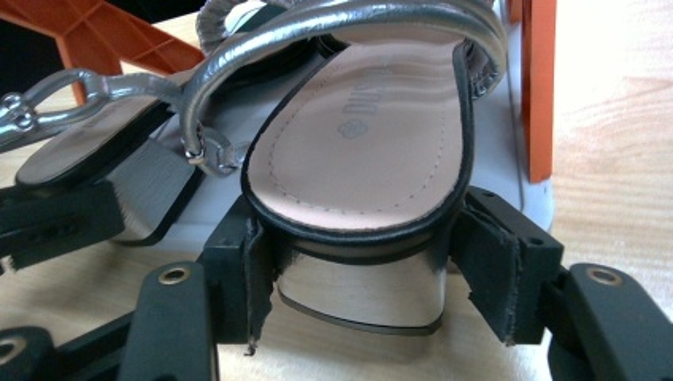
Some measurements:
Judging by depth only, is the point at (x=261, y=76) nearer to the viewer than the point at (x=557, y=289)?
Answer: No.
Is the point at (x=497, y=321) at a shallower depth than the point at (x=389, y=80)?
Answer: Yes.
Guess how far the point at (x=542, y=284) is from the lens.
Answer: Roughly 6.6 cm.
Judge whether the point at (x=591, y=42) lies more than 9 cm away from the camera.
Answer: Yes.
Let me know whether the point at (x=315, y=96) is farther from the camera than 7.1 cm.
Answer: Yes.
dist the point at (x=591, y=42) to the point at (x=497, y=321)?
Answer: Roughly 16.9 cm.
